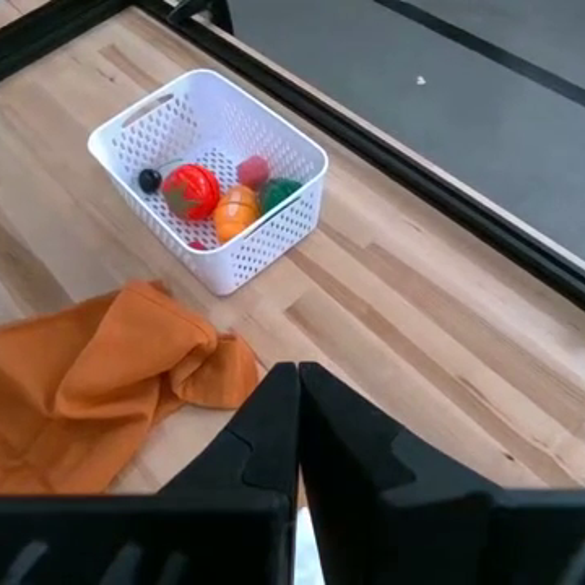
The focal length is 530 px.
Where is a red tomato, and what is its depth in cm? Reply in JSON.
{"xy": [189, 186], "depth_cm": 49.2}
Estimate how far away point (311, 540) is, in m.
0.359
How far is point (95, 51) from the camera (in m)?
0.700
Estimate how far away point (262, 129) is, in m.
0.501
